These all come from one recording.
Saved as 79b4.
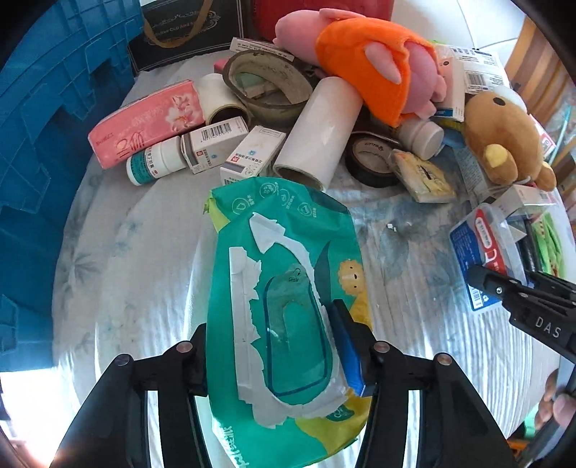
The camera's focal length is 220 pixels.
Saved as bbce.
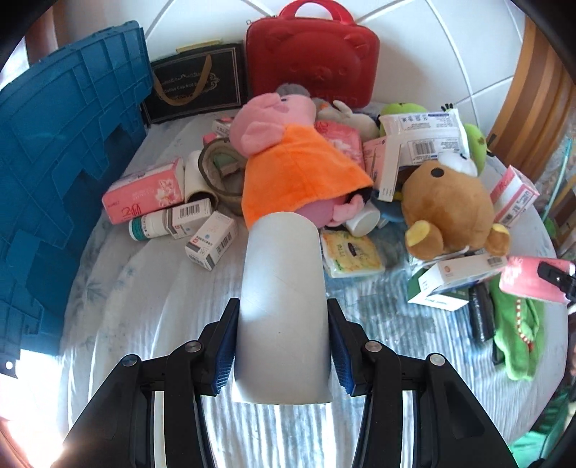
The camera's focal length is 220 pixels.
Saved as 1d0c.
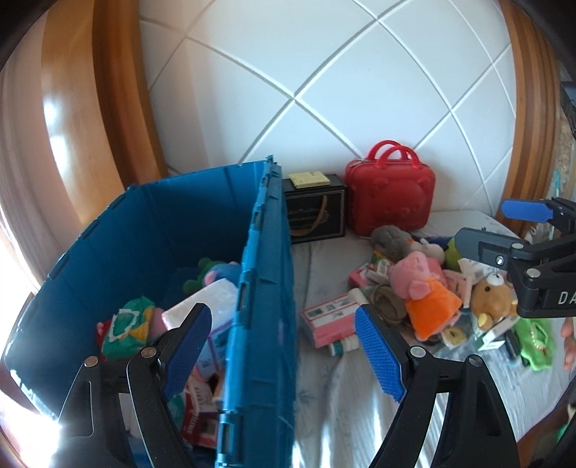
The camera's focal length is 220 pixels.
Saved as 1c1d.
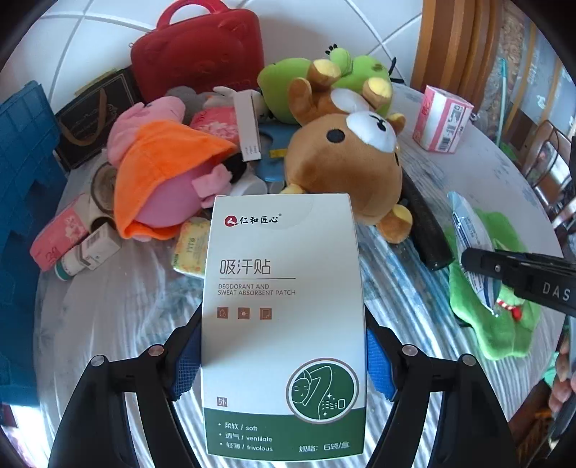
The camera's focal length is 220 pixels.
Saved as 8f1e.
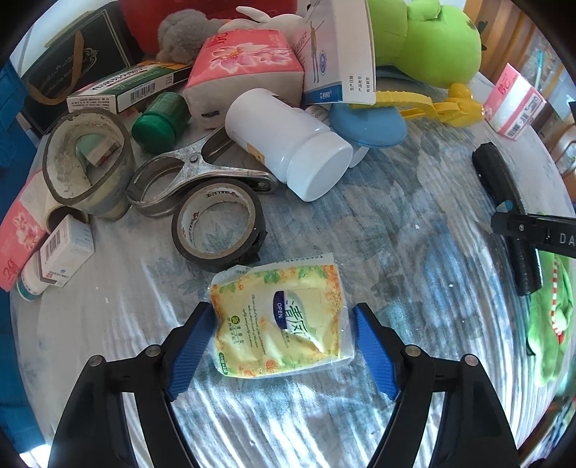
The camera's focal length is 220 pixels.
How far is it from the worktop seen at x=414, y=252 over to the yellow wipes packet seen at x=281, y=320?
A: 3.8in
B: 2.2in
A
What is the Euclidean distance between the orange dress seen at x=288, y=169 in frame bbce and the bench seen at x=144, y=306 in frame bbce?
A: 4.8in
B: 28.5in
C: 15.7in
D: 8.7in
D
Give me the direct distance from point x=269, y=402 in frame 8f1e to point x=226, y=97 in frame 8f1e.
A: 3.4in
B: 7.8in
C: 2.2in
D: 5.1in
B
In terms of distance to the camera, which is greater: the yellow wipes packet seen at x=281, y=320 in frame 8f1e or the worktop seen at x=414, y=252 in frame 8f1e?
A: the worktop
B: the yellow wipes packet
A
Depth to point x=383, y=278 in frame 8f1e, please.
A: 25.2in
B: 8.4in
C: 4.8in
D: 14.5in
C
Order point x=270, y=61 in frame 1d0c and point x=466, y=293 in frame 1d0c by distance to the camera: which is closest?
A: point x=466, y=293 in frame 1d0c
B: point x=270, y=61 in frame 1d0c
A
